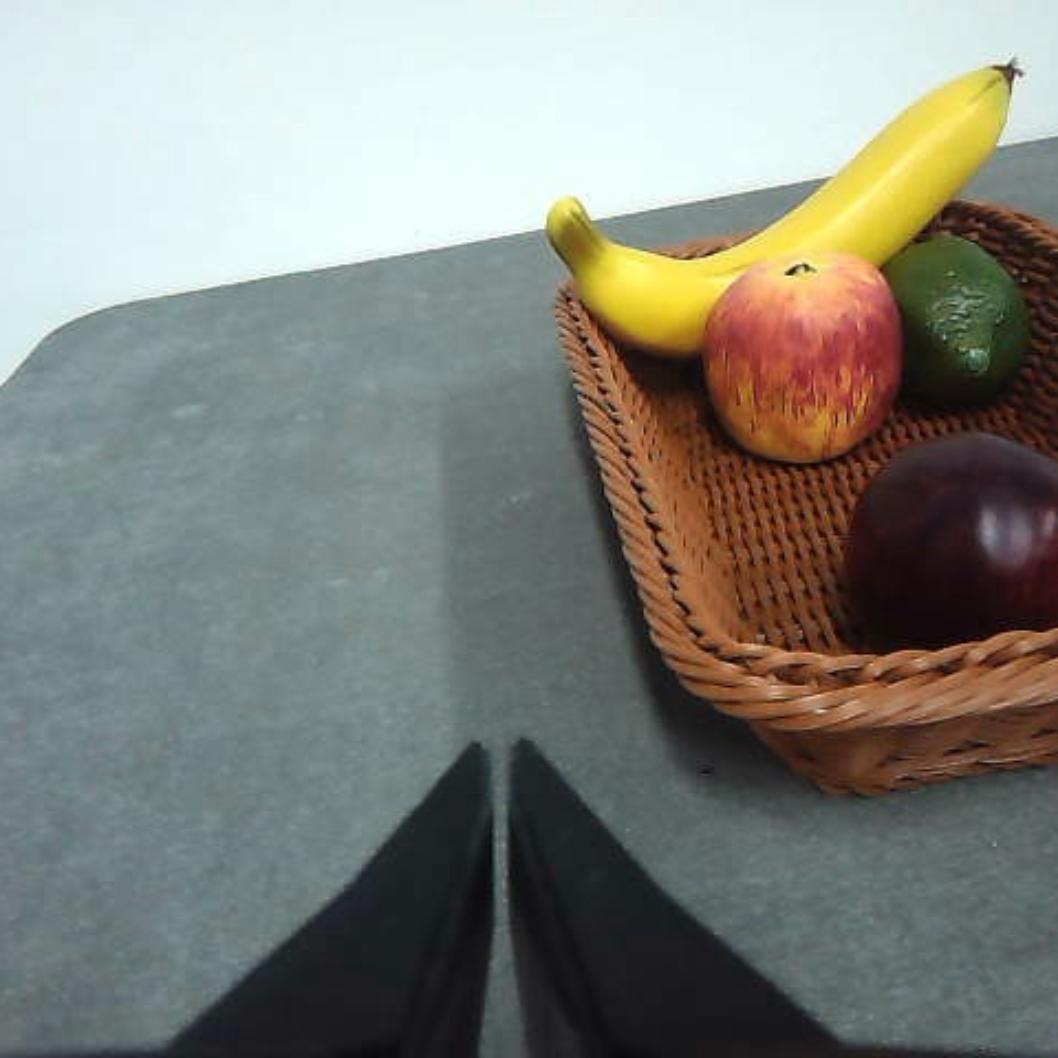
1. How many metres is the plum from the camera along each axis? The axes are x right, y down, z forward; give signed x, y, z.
[0.115, 0.003, 0.243]
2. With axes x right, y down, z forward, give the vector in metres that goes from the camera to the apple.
[0.103, -0.059, 0.340]
